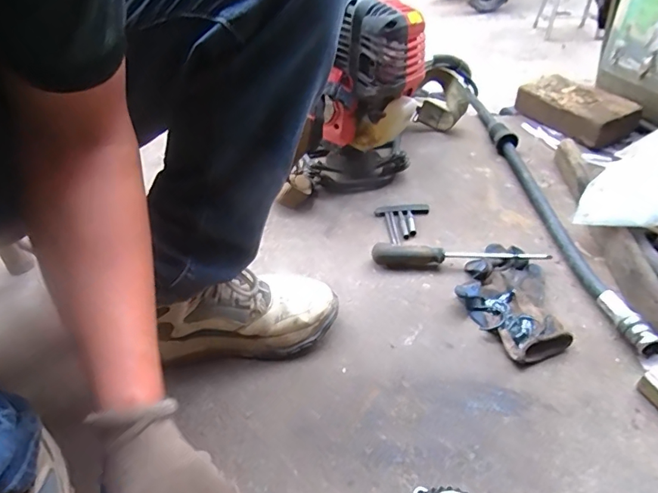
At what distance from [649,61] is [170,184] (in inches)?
35.23

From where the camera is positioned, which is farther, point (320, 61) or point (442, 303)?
point (442, 303)

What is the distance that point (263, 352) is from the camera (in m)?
0.569

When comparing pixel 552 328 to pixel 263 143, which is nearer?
pixel 263 143

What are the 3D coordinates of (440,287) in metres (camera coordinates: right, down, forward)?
(0.158, 0.059, 0.642)

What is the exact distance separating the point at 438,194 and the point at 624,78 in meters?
0.466

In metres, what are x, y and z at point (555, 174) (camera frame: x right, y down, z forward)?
(0.408, -0.130, 0.813)

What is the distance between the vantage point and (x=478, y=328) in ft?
1.915

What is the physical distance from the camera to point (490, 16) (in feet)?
7.489

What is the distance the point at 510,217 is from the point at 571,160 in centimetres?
16.9

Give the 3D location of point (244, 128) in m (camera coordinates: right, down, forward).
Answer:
(-0.076, -0.105, 0.403)

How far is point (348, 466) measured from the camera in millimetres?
466

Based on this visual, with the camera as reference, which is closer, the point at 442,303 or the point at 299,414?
the point at 299,414

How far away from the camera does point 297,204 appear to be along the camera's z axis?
2.727ft

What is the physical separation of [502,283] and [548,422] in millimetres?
199

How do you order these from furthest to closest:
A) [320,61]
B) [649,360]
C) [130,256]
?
[649,360] > [320,61] > [130,256]

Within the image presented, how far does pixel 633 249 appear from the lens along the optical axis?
0.604 meters

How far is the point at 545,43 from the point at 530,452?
6.472 ft

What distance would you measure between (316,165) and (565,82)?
22.70 inches

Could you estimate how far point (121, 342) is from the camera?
1.020 feet

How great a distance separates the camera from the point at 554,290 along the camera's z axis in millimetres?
628

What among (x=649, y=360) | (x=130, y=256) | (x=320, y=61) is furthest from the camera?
(x=649, y=360)

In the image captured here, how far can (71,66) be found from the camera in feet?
0.939
